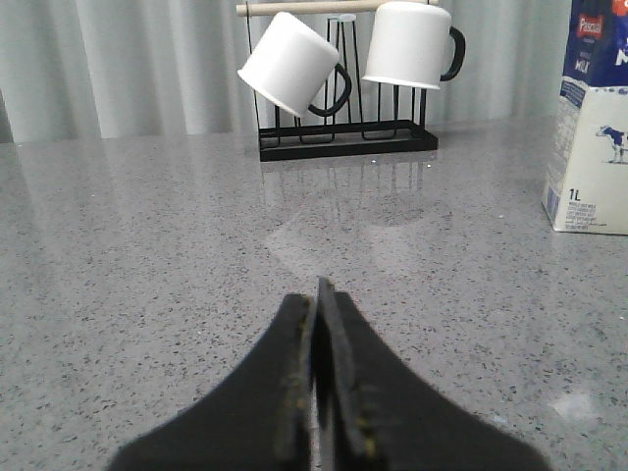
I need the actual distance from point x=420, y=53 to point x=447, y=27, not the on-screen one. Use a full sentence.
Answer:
The direct distance between point x=420, y=53 and point x=447, y=27 works out to 47 mm.
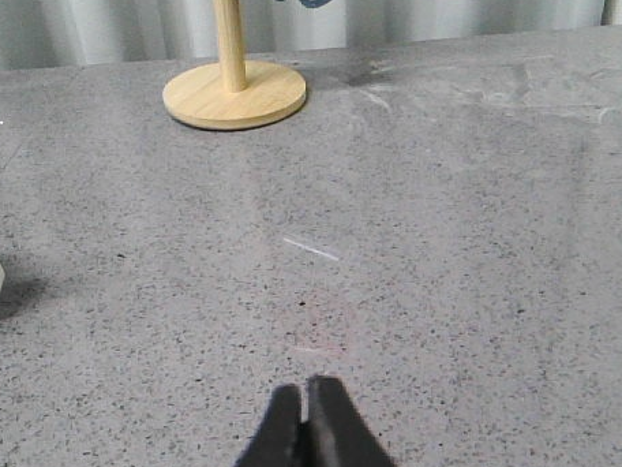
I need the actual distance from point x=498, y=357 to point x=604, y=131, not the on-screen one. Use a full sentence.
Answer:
The direct distance between point x=498, y=357 and point x=604, y=131 works out to 265 mm.
